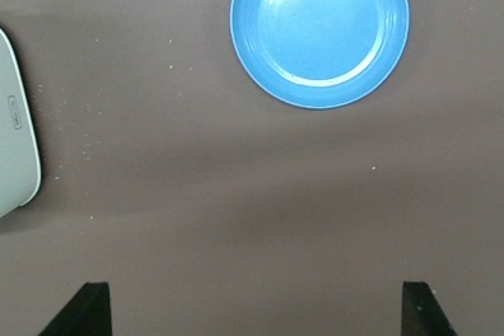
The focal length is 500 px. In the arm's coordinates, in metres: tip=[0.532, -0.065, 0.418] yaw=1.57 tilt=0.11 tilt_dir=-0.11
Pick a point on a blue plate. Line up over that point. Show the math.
Blue plate: pixel (320, 8)
Where the gripper would land: (284, 90)
Error right in the picture: about 0.042 m
Error up in the picture: about 0.091 m
Picture right, in the arm's axes = (cos(yaw), sin(yaw)) = (cos(1.57), sin(1.57)) = (0.001, 1.000)
Picture up, in the arm's axes = (-sin(yaw), cos(yaw)) = (-1.000, 0.001)
Move = error right * picture right + error up * picture up = 0.042 * (0.001, 1.000) + 0.091 * (-1.000, 0.001) = (-0.091, 0.042) m
Target = tip + move = (0.532, -0.065) + (-0.091, 0.042) = (0.441, -0.023) m
Length of the move = sqrt((-0.091)^2 + 0.042^2) = 0.100 m
Lined up before the move (within 0.02 m)? 0.100 >= 0.02, so no
